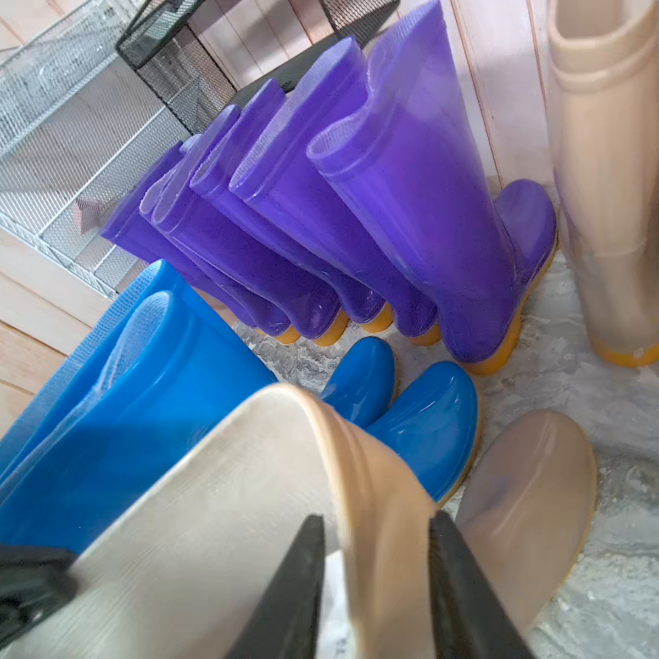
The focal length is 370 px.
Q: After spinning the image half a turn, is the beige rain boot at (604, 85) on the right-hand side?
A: No.
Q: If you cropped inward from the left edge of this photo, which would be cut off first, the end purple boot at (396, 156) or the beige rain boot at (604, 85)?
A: The end purple boot.
